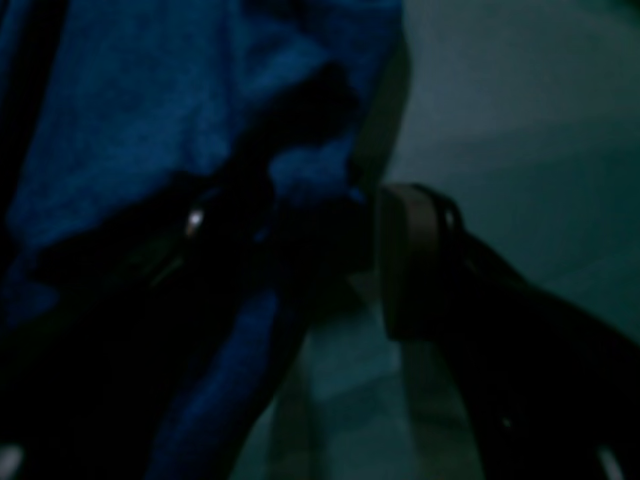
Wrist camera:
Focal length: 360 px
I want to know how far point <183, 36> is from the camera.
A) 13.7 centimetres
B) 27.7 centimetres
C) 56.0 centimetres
A
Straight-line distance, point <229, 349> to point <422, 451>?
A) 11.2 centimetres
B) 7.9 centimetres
B
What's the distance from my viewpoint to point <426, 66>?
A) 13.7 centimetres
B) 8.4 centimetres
A
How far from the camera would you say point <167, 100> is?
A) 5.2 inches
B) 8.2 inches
A
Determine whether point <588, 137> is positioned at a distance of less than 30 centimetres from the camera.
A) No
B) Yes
B
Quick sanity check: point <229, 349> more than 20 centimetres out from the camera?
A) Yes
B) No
B
